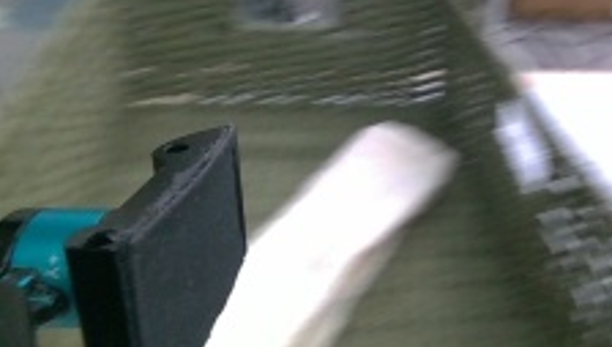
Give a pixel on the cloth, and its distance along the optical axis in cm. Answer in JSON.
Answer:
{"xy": [321, 271], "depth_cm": 34.8}

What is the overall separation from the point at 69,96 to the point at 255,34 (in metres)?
0.167

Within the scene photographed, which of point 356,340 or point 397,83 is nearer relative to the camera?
point 356,340

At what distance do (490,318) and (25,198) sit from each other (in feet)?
0.794

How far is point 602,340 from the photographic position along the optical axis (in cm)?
25.4

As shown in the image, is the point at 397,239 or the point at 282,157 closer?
the point at 397,239

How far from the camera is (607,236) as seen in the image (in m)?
0.242

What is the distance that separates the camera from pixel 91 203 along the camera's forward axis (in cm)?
39.4

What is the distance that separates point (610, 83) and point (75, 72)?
0.508m

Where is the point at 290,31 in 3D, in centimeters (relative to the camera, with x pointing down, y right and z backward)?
(-11.4, -1.1, -47.7)

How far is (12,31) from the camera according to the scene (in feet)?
7.145

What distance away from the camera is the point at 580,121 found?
1.699ft

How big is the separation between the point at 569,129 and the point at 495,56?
0.649 ft

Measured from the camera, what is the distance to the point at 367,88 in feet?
1.645

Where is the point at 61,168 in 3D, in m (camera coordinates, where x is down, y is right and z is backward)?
(-0.004, -0.128, -0.341)

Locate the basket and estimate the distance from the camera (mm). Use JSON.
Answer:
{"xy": [588, 299], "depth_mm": 264}

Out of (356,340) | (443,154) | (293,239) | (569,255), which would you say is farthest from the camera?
(443,154)

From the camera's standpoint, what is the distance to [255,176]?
429 millimetres

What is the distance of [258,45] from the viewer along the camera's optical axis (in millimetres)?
482
